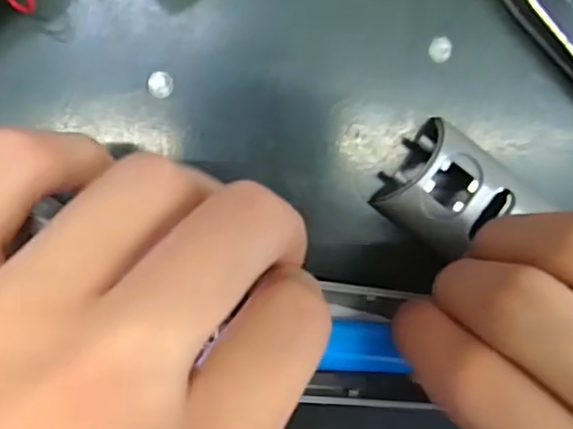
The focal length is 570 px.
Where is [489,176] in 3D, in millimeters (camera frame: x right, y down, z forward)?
(59, -11, 168)

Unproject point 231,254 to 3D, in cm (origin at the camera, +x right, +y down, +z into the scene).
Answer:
(-1.0, 0.7, 9.8)

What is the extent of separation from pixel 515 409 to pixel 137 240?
82 mm

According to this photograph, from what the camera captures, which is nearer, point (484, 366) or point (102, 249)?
point (102, 249)

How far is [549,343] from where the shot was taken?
0.370ft

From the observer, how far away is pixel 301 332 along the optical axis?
4.22 inches

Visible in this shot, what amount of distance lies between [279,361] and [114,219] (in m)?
0.038

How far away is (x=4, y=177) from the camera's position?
0.320 feet

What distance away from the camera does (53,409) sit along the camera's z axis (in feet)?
0.257

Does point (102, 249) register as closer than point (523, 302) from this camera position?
Yes

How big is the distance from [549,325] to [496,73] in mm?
108

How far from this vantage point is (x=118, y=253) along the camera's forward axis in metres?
0.097

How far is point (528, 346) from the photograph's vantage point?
115mm

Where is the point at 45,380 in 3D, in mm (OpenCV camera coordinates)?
(-33, 23, 79)

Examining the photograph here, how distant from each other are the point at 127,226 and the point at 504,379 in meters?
0.082

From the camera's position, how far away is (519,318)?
0.116 meters

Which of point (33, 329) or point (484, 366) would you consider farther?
point (484, 366)

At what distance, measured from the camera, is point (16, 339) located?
8.4cm

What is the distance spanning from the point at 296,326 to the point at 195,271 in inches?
0.96

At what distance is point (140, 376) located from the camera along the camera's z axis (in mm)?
84
